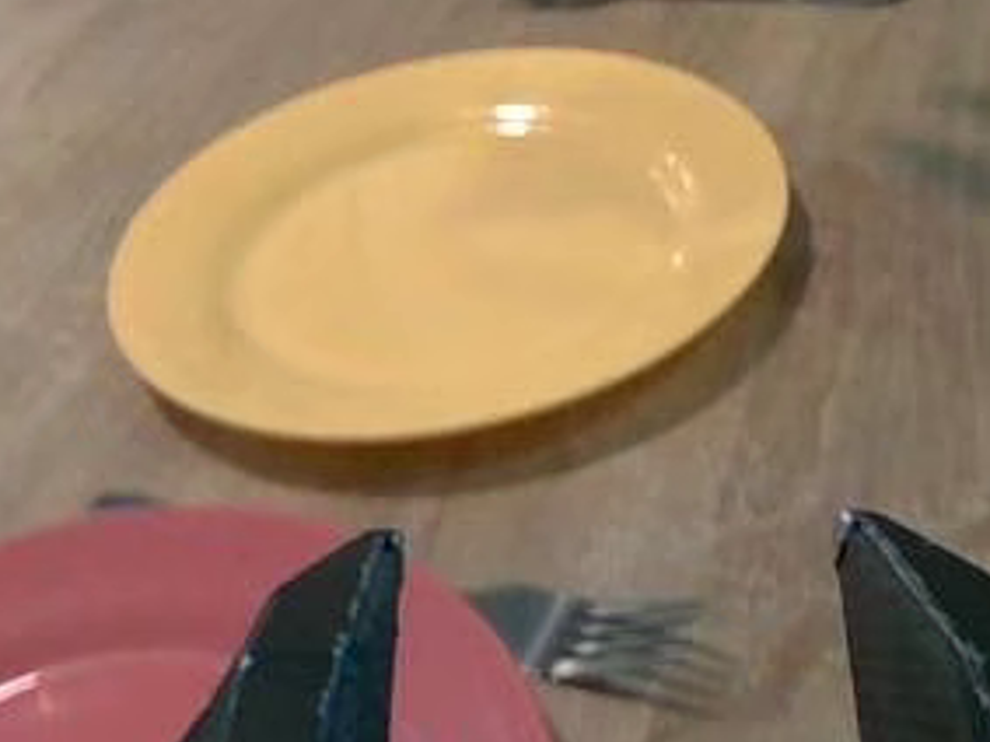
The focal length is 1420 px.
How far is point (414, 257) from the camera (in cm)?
46.8
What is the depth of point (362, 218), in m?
0.491
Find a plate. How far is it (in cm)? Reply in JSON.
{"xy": [456, 243], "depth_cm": 47.0}
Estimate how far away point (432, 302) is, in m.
0.446
